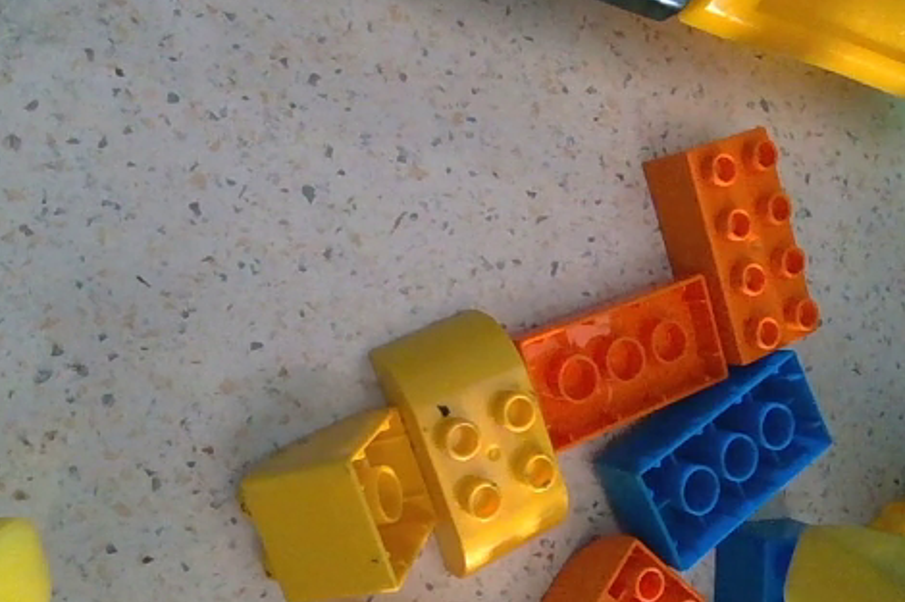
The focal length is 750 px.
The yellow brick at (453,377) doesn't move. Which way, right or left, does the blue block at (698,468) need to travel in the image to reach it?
left

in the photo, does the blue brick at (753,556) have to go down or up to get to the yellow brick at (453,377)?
up

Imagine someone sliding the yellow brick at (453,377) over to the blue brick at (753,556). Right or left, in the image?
right

